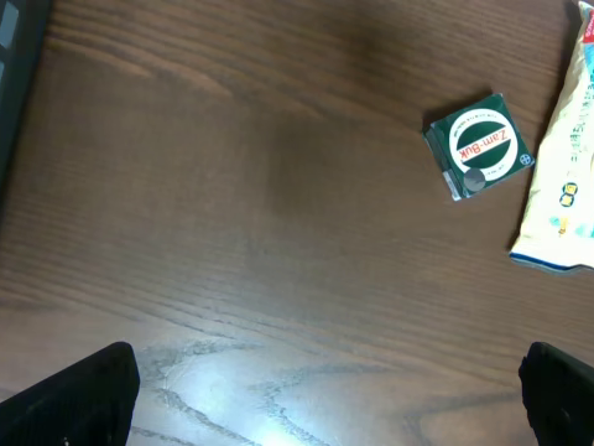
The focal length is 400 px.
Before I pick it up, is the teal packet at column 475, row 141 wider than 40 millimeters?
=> yes
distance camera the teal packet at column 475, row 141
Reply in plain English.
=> From the viewpoint of this photo, the teal packet at column 475, row 141 is 304 millimeters away.
